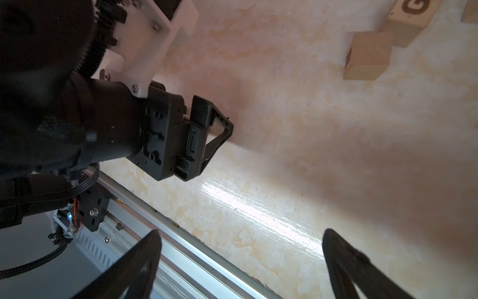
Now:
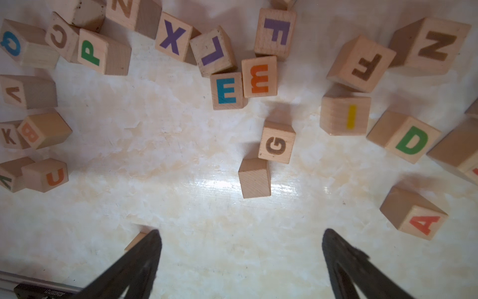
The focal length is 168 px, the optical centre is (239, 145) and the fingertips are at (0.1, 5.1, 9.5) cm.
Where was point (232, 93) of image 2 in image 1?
out of view
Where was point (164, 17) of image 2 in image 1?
out of view
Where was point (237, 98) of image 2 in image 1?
out of view
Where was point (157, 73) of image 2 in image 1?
out of view
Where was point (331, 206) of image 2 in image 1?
[456, 126]
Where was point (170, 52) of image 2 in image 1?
out of view
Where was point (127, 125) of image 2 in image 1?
[239, 6]
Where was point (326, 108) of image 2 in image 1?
out of view
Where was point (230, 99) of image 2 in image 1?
out of view
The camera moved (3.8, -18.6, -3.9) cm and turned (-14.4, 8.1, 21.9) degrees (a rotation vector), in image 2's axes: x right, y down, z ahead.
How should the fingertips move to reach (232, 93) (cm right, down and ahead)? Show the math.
In image 1: out of view, so can't triangulate
Estimated depth ~ 15.0 cm
Right of the camera ~ -0.6 cm
Down from the camera ~ -4.3 cm
From the fingertips = (right, down, depth) - fingertips = (-0.6, -4.3, 15.0) - (0.1, 5.1, 9.5) = (-0.7, -9.4, 5.5) cm
Between the fingers? no
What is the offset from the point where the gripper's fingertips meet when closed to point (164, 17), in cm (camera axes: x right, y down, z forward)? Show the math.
In image 1: out of view, so can't triangulate
Estimated depth ~ 14.3 cm
Right of the camera ~ -6.4 cm
Down from the camera ~ -10.2 cm
From the fingertips = (right, down, depth) - fingertips = (-6.4, -10.2, 14.3) - (0.1, 5.1, 9.5) = (-6.5, -15.3, 4.8) cm
Between the fingers? no
